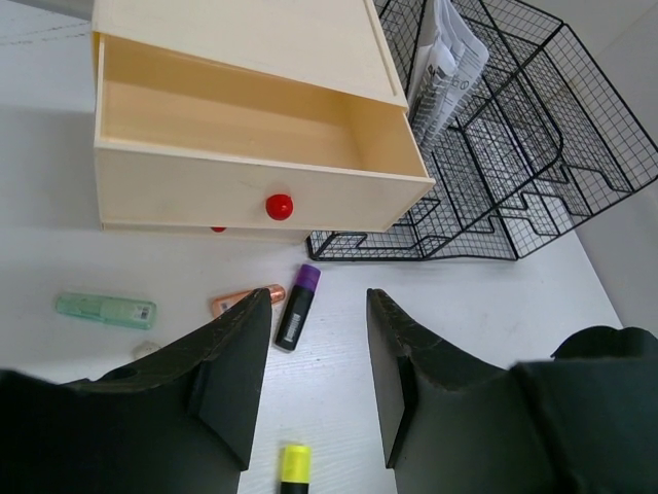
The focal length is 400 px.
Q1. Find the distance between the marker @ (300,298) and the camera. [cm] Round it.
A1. 47

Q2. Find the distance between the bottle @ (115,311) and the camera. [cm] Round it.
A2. 38

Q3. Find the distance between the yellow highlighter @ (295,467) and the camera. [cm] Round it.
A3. 38

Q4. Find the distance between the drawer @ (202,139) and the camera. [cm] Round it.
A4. 32

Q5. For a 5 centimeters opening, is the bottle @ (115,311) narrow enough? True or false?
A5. True

